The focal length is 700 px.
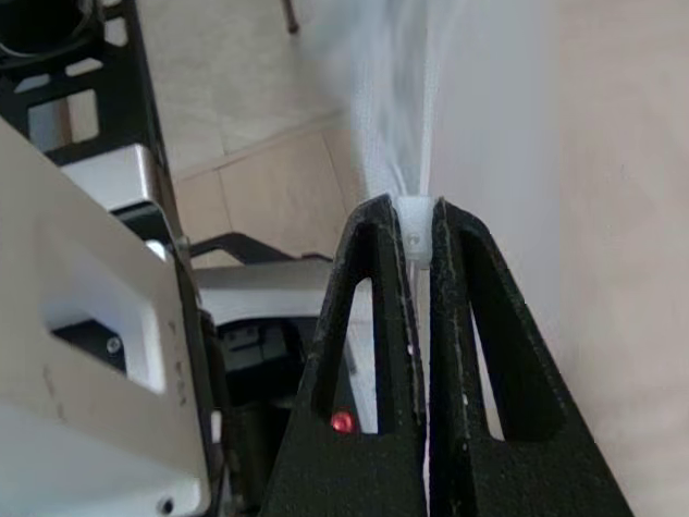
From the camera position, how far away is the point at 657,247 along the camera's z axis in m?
0.277

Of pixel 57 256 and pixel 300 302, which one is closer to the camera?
pixel 57 256

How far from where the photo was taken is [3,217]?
305 millimetres

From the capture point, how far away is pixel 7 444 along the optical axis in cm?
31.2

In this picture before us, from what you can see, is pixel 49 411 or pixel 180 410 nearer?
pixel 49 411

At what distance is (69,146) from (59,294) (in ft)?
0.730

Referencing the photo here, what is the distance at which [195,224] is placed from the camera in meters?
1.373

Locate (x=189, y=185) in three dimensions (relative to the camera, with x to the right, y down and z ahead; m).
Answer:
(-0.311, -0.147, 1.414)

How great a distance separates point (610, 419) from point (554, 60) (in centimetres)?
16.7

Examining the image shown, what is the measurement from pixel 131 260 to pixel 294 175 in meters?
0.897

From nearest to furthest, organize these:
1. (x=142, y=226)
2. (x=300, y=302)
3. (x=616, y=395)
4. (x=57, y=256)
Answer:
(x=616, y=395) → (x=57, y=256) → (x=142, y=226) → (x=300, y=302)

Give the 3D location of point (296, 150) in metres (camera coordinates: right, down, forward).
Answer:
(-0.093, -0.210, 1.361)

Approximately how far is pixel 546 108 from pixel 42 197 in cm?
25.1

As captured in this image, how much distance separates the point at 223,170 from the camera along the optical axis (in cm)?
140.0

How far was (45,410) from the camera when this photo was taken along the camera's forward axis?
30.1 centimetres

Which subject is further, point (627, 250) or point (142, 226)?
point (142, 226)

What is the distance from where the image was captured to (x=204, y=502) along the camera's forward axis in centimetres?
46.9

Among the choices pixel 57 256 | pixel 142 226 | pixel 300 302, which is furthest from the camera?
pixel 300 302

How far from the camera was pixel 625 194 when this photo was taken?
0.948 ft

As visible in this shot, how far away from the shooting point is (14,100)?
630 millimetres

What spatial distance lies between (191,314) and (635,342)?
1.217 ft

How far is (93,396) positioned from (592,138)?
26.7cm

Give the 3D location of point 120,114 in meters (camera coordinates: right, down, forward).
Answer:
(-0.192, -0.123, 0.598)
